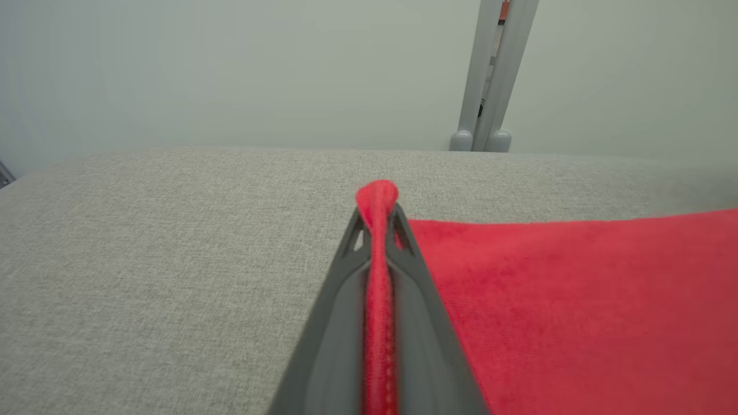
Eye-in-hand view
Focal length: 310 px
the spot at (462, 122) further than 30 inches from cam
Write 1 for yes and 0 for no. 0
Tell me the distance from the viewpoint to the grey metal post seen at (502, 62). (in inches) Number only. 18.2
When you look at this picture and think about how far things are from the camera, which would you say is nearer, the spot at (247, 297) or the spot at (114, 42)? spot at (247, 297)
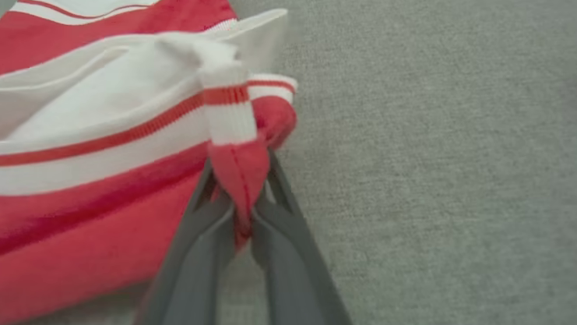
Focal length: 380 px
the spot at (314, 58) further than 5 inches from cam
Write 1 for yes and 0 for no. 1
Tell me the distance from the viewpoint to the spot at (402, 255). (in inches) Number only. 5.2
When you look at this picture and think about how far things are from the camera, which would you say is nearer, the spot at (445, 189) or the spot at (174, 8)? spot at (445, 189)
